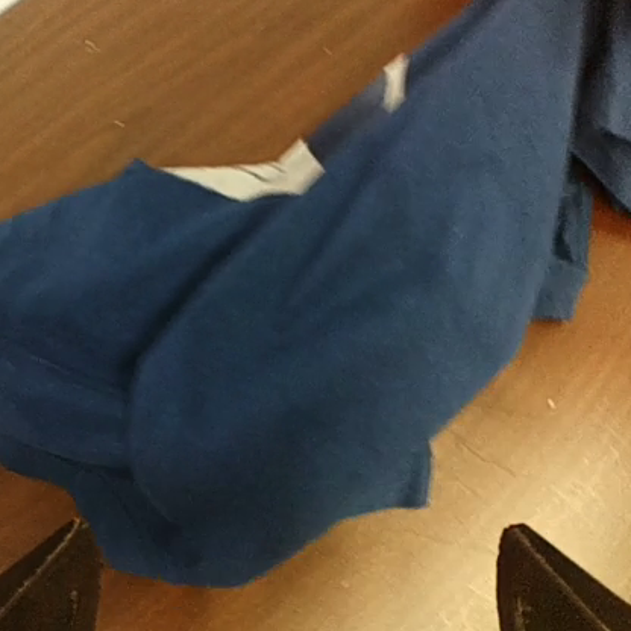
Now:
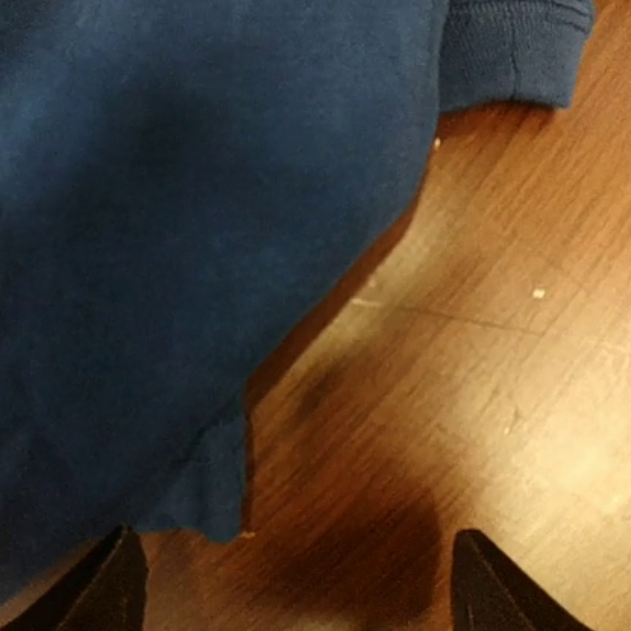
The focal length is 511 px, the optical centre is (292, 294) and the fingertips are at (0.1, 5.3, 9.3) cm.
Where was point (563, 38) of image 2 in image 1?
[573, 288]
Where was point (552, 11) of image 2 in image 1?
[570, 275]
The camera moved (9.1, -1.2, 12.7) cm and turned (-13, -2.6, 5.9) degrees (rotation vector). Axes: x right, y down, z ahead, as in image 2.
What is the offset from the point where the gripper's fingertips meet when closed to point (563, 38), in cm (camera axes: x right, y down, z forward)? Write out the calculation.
In image 1: (573, 288)
Lens distortion: too large to triangulate
Depth: about 9.7 cm
Right of the camera: about 6.3 cm
Down from the camera: about -5.9 cm
From the fingertips = (right, down, depth) - fingertips = (6.3, -5.9, 9.7) - (0.1, 5.3, 9.3) = (6.2, -11.2, 0.4) cm
Would the fingertips close on that exact spot? no
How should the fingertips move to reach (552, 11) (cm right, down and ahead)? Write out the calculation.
In image 1: (570, 275)
Lens distortion: too large to triangulate
Depth: about 9.5 cm
Right of the camera: about 6.0 cm
Down from the camera: about -6.5 cm
From the fingertips = (right, down, depth) - fingertips = (6.0, -6.5, 9.5) - (0.1, 5.3, 9.3) = (5.9, -11.8, 0.2) cm
Would the fingertips close on that exact spot? no
